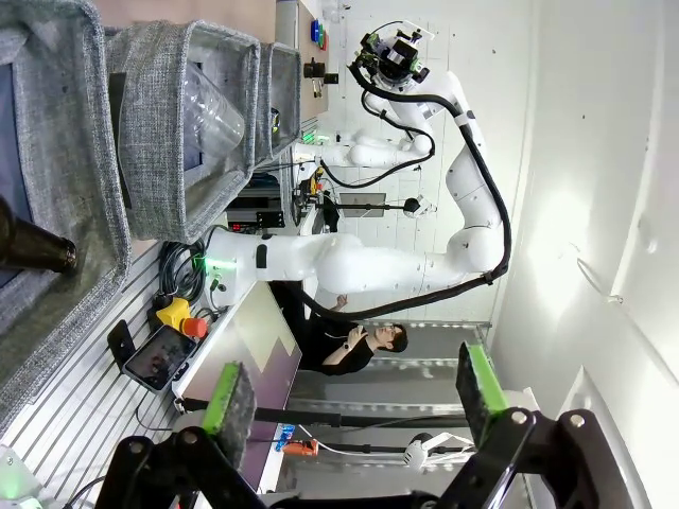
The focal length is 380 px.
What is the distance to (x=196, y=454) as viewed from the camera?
9.0 cm

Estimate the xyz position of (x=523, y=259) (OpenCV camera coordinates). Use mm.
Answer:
(1803, -10, 3500)

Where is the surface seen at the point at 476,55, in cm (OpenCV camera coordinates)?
(126.7, -190.5, 307.1)

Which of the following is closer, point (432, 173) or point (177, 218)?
point (177, 218)

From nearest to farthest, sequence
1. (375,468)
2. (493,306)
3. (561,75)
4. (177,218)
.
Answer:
1. (177,218)
2. (375,468)
3. (561,75)
4. (493,306)

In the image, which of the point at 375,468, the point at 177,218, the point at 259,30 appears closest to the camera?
the point at 177,218

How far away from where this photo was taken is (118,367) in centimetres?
56.3

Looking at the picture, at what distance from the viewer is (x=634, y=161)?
1.752 meters

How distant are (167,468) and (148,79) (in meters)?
0.299

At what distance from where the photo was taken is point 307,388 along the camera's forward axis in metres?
3.827

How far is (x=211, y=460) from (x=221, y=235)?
0.871 meters

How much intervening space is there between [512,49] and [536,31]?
1.086 feet

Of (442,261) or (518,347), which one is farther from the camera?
(518,347)

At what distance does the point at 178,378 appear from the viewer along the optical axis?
2.376 ft

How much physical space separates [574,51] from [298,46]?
222.3 cm

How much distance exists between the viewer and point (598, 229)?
2195 mm

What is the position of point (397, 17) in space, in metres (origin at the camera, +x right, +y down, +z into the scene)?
(0.516, -2.213, 2.992)

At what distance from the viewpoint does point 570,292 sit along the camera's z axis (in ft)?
8.408

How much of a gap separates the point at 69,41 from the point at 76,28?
0.045 feet

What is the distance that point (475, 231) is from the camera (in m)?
0.853

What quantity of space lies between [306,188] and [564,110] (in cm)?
221.0

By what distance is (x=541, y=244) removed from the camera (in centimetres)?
311.3

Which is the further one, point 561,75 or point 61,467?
point 561,75
